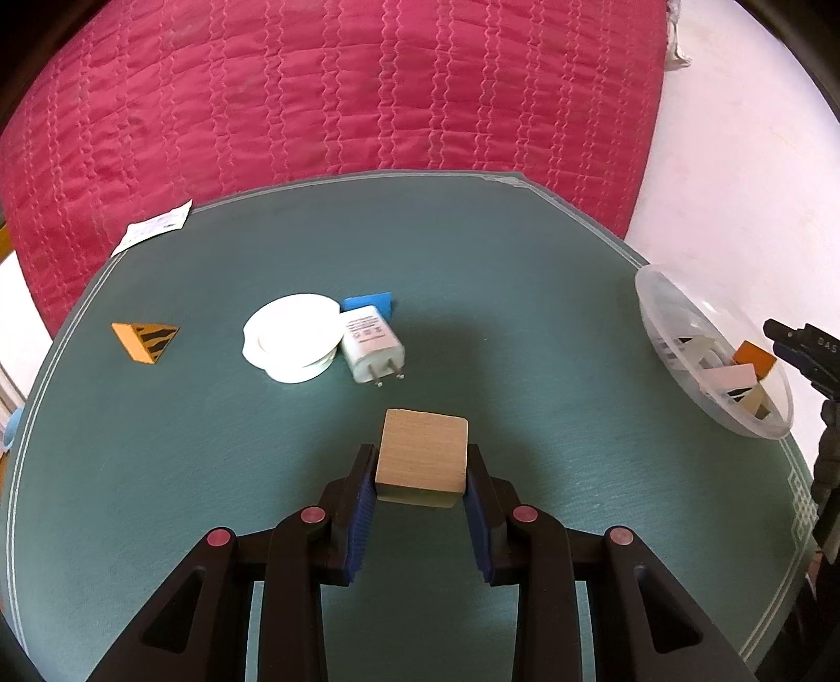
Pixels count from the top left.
1. What gripper opening do I need for the white plug adapter, in centimetres? Tell me briefly.
About 3 cm.
2. How far does the pale wooden cube at [424, 446] sit from the white round dish at [292, 344], in centimetres? Tell me briefly.
It's about 11 cm.
3. Report the point-to-point distance between the red quilted cover at [314, 105] and the bowl at [682, 314]. Use centimetres. Tell me briefly.
Around 63 cm.
